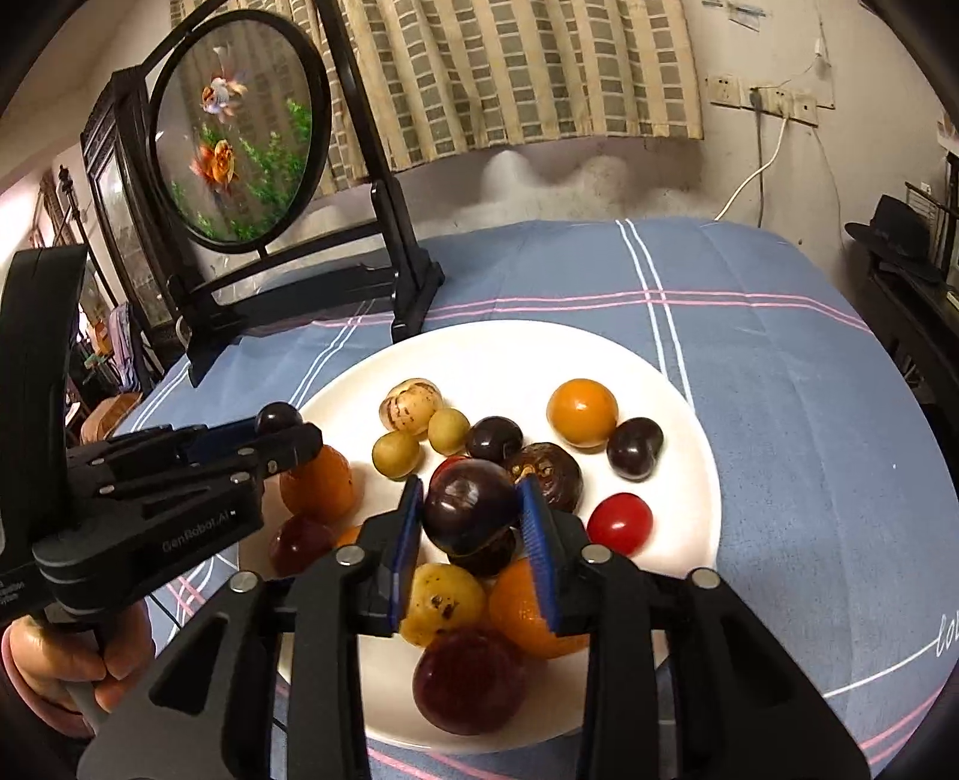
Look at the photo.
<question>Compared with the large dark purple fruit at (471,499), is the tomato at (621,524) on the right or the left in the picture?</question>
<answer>right</answer>
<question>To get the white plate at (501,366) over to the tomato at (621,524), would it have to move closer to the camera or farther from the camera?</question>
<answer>closer</answer>
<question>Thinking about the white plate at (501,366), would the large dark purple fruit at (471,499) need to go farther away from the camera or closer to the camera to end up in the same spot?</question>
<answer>farther</answer>
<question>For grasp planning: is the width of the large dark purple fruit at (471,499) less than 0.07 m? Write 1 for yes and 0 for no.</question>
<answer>1</answer>
